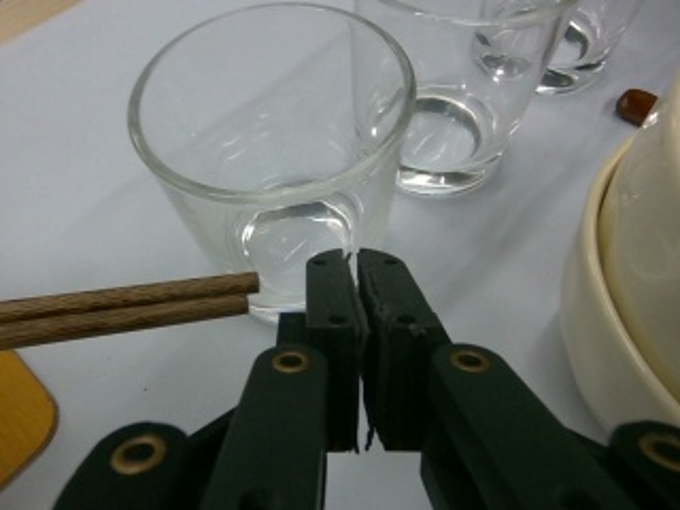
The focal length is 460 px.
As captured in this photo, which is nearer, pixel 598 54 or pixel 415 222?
pixel 415 222

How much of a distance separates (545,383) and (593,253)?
0.214 ft

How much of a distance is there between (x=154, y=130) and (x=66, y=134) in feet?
0.48

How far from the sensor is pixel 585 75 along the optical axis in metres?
0.23

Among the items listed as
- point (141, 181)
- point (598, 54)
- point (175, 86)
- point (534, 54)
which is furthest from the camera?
point (598, 54)

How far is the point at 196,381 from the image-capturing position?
0.533 feet

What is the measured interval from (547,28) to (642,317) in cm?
9.3

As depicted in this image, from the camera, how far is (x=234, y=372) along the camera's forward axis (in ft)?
0.54

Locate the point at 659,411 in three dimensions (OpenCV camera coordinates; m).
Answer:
(0.066, 0.033, 0.099)

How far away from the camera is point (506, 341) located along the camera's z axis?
169 mm

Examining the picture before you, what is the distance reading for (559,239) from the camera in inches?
7.51

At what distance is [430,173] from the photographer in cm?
19.5

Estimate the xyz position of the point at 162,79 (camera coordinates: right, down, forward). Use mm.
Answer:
(-49, -49, 125)

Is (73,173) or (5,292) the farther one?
(73,173)

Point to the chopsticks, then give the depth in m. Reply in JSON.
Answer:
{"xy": [54, 315], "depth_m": 0.089}

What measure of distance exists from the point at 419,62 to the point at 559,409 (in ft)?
0.40

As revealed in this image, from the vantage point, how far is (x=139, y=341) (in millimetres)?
171

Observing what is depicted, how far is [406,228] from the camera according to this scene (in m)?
0.20
